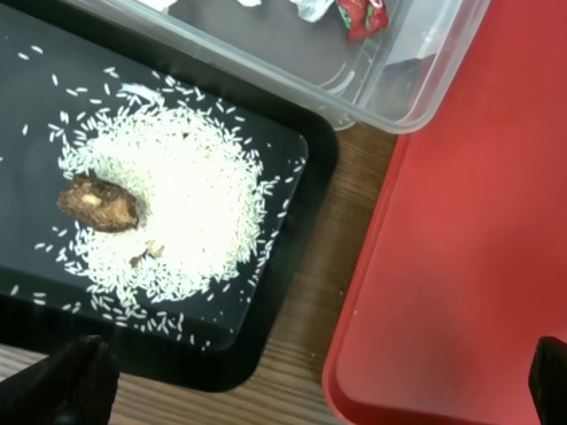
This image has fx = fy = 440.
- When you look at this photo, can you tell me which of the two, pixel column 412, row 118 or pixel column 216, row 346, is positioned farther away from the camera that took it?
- pixel column 216, row 346
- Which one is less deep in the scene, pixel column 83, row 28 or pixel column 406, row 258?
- pixel column 83, row 28
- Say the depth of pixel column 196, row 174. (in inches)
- 11.5 inches
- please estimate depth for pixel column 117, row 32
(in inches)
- 10.1 inches
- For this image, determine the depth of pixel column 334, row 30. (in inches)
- 11.4 inches
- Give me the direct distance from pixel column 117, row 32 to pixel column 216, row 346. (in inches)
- 8.3 inches
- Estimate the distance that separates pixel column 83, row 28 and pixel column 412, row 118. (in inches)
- 7.7 inches
